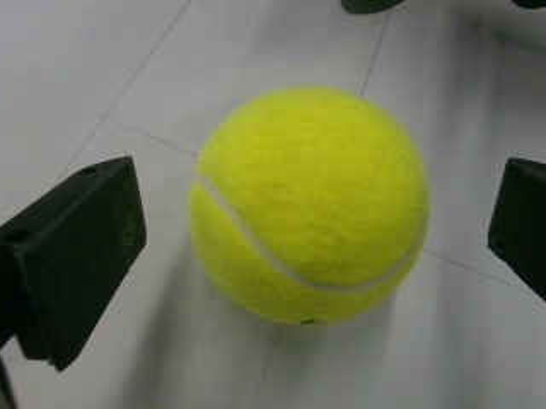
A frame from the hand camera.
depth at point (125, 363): 4.6 inches.
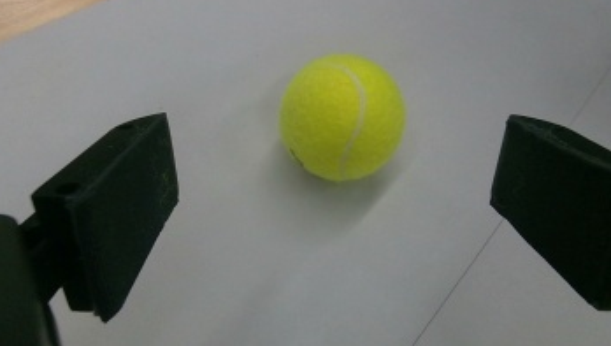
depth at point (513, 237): 8.6 inches.
